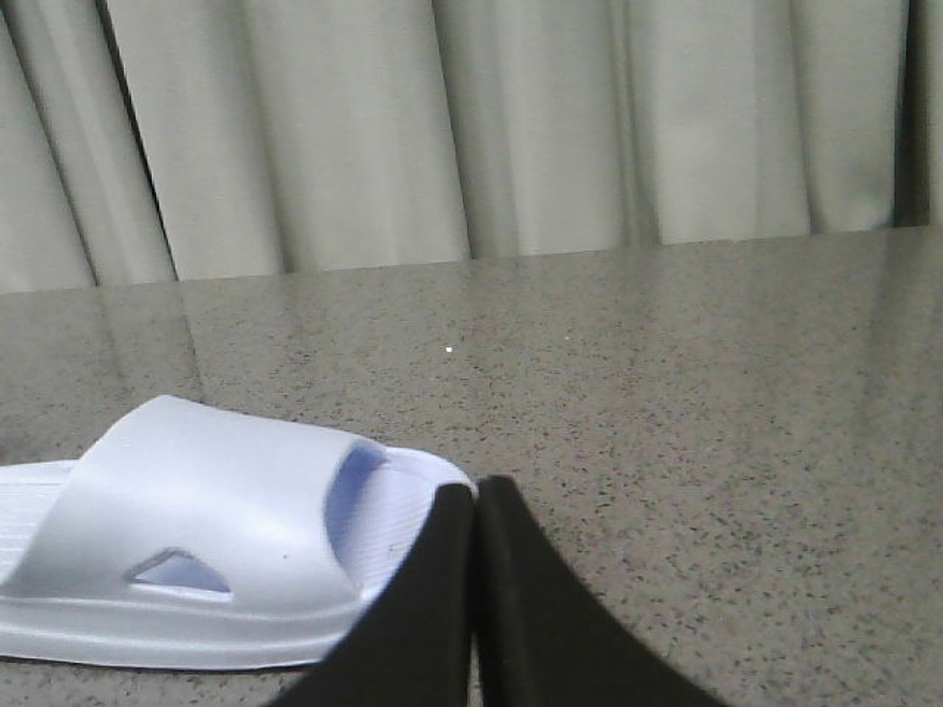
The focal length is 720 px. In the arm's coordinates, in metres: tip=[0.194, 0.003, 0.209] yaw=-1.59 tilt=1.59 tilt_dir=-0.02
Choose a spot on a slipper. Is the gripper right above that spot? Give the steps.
Slipper: pixel (211, 538)
Spot straight below the gripper: below the picture
Error right in the picture ≈ -0.085 m
Error up in the picture ≈ 0.085 m
Picture right, in the arm's axes = (cos(yaw), sin(yaw)) = (cos(-1.59), sin(-1.59)) = (-0.019, -1.000)
Picture up, in the arm's axes = (-sin(yaw), cos(yaw)) = (1.000, -0.019)
Move = error right * picture right + error up * picture up = -0.085 * (-0.019, -1.000) + 0.085 * (1.000, -0.019) = (0.087, 0.083) m
New position = tip + move = (0.194, 0.003) + (0.087, 0.083) = (0.281, 0.086) m
Distance to move = sqrt(0.087^2 + 0.083^2) = 0.120 m
Lined up (within 0.02 m)? 0.120 >= 0.02, so no
